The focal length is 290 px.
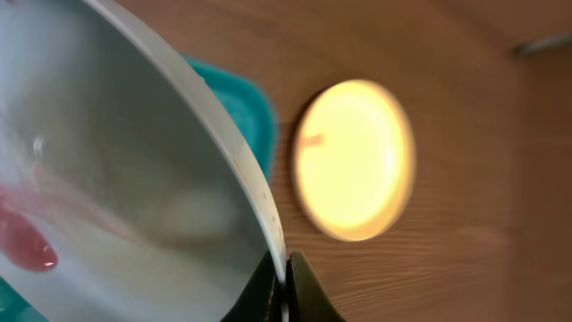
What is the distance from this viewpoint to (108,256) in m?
0.136

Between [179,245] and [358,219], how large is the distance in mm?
273

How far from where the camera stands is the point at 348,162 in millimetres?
346

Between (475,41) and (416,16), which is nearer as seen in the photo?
(416,16)

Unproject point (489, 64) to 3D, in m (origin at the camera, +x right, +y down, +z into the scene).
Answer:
(0.387, -0.178, 0.539)

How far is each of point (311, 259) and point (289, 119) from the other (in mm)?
162

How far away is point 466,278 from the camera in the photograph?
0.515m

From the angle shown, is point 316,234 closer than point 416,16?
Yes

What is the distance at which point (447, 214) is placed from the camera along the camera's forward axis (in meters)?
0.478

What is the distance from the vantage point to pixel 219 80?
26.6 cm

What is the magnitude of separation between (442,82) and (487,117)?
15.6cm

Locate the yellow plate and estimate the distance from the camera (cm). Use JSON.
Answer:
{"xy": [352, 161], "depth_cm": 35.0}

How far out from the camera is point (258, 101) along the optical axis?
28.2 centimetres

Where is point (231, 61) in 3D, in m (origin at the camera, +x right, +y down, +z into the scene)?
(-0.050, -0.095, 0.278)

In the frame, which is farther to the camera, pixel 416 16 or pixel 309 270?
pixel 416 16

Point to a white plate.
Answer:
[134, 179]

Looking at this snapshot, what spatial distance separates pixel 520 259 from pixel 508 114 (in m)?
0.304

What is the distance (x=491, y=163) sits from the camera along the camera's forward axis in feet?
1.814

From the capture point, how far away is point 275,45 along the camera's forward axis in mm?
303
